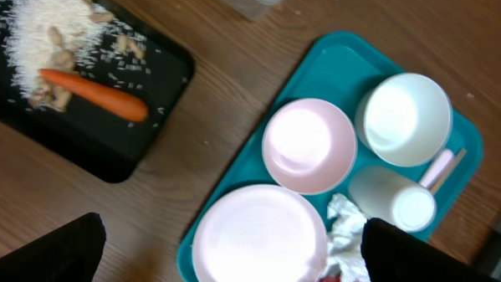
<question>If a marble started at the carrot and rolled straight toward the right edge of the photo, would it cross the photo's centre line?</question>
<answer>yes</answer>
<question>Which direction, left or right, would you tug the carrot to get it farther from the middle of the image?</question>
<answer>left</answer>
